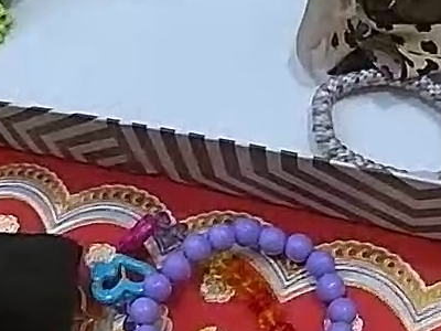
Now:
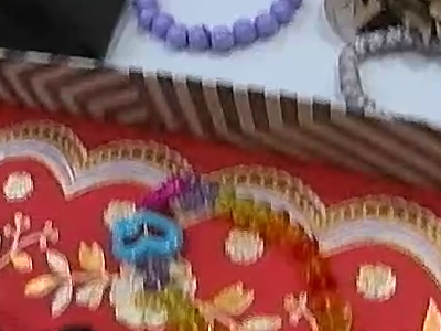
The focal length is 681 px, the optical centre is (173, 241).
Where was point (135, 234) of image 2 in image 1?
[113, 277]
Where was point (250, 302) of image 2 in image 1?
out of view
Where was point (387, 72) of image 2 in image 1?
[359, 112]
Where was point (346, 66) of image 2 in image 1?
[318, 109]
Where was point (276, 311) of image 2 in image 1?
out of view
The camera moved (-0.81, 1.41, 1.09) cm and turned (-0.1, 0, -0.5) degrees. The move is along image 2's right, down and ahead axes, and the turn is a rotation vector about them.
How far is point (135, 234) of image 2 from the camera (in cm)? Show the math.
In image 1: (113, 277)
Lens distortion: small
Without the rotation = (113, 277) rotated by (0.1, 0, 0.5) degrees = (113, 275)
Shift in y = 275 - 234 = 41 px
Pixels from centre = 275 - 241 = 34 px
Depth = (focal length × move down - pixels from centre × move ahead) / shift = (681 × 1.41 - 34 × 1.09) / 41 = (960.21 - 37.06) / 41 = 923.15 / 41 = 22.5 cm
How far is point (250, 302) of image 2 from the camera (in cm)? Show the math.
In image 1: out of view, so can't triangulate
Depth by eye ≈ 21.3 cm
